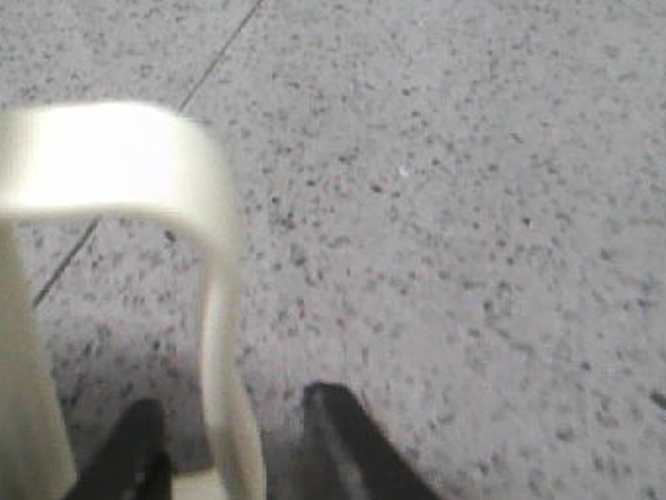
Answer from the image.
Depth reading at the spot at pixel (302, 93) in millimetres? 256 mm
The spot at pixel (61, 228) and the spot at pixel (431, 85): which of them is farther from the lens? the spot at pixel (431, 85)
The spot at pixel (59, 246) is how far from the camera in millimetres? 210 mm
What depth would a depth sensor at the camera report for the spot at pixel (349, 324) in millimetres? 192 mm
